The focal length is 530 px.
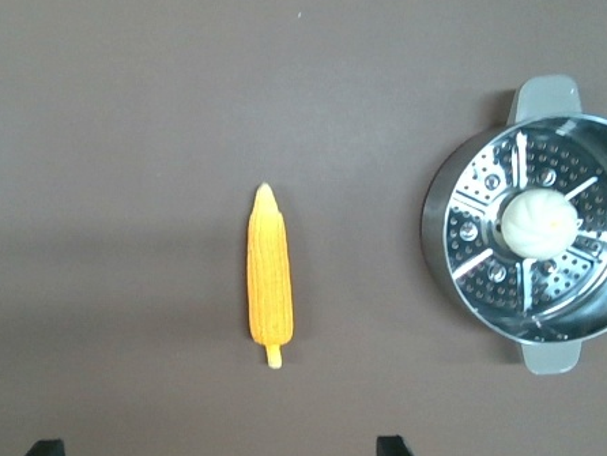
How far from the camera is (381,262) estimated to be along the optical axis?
62.0 centimetres

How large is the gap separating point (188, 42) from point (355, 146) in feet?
0.714

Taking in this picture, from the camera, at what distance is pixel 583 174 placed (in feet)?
2.039

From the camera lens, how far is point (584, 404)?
0.654 metres

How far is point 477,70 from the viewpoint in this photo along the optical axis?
60.6cm

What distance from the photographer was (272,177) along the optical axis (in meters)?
0.601

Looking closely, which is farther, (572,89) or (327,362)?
(327,362)

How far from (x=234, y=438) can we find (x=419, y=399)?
9.03 inches

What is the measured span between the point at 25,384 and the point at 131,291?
6.96 inches

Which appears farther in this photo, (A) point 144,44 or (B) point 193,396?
(B) point 193,396

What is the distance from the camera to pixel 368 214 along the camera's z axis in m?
0.613

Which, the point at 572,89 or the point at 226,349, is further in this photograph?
the point at 226,349

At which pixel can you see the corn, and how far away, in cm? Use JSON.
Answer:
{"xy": [271, 285], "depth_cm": 57.6}

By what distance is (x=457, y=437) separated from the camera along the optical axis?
646 millimetres

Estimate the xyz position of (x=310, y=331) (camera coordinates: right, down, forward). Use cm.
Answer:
(0.8, 12.3, 62.1)

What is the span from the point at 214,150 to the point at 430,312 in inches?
12.35

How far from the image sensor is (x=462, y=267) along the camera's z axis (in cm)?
62.9

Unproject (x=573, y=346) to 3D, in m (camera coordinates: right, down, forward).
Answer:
(0.286, 0.127, 0.577)
